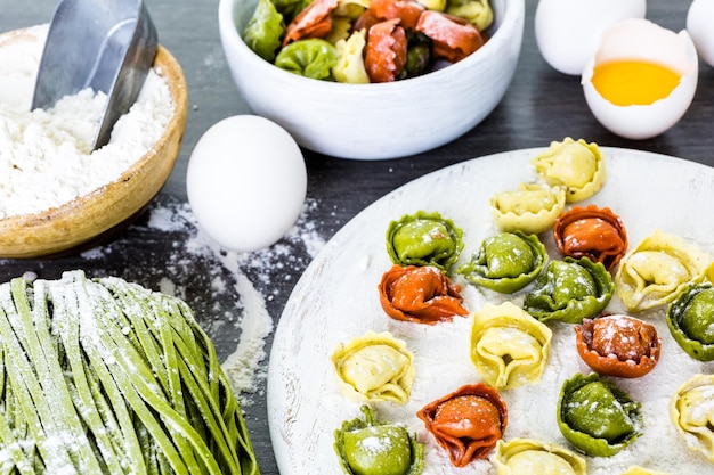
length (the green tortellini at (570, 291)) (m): 0.033
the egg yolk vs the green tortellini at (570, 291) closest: green tortellini
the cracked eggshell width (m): 0.045
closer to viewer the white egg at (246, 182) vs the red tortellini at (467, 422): red tortellini
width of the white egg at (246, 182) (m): 0.047
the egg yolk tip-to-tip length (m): 0.036
